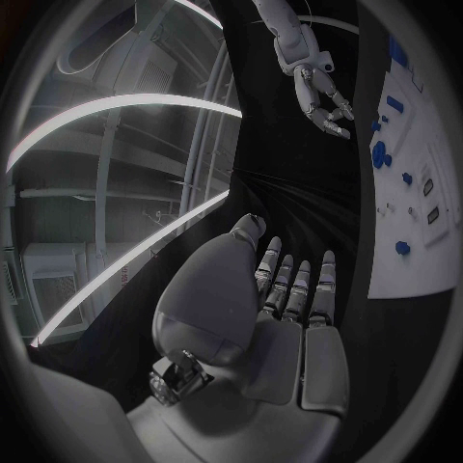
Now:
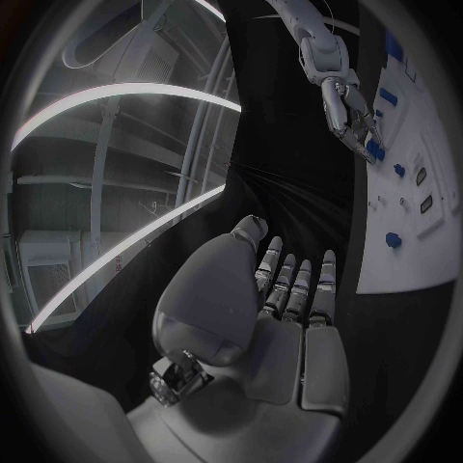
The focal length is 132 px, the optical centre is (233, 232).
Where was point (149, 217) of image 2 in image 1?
[153, 227]
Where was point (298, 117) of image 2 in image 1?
[299, 119]
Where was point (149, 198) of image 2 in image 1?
[153, 207]
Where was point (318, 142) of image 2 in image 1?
[320, 143]
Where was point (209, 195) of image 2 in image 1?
[213, 202]
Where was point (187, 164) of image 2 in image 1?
[190, 172]
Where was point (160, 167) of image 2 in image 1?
[163, 176]
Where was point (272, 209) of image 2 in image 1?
[277, 214]
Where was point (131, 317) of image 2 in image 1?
[140, 330]
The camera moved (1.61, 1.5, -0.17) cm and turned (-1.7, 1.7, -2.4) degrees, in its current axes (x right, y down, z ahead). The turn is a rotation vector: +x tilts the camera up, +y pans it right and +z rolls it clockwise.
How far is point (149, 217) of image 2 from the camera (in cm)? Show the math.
Match in image 1: (153, 227)
Lens distortion: too large to triangulate
Depth ≈ 247.5 cm
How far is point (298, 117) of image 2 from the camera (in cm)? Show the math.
Match in image 1: (299, 119)
Lens distortion: too large to triangulate
Depth ≈ 110.5 cm
